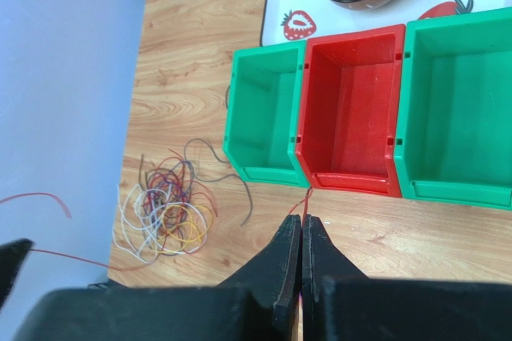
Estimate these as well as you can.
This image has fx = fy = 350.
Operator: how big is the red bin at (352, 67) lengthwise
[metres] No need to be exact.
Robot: ~0.18 metres
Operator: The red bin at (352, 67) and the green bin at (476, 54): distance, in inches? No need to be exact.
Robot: ~6 inches
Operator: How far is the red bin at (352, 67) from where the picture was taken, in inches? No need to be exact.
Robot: ~19 inches
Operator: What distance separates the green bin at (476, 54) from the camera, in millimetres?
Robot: ~389 millimetres
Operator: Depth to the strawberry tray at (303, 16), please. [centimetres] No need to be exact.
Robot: ~52 centimetres
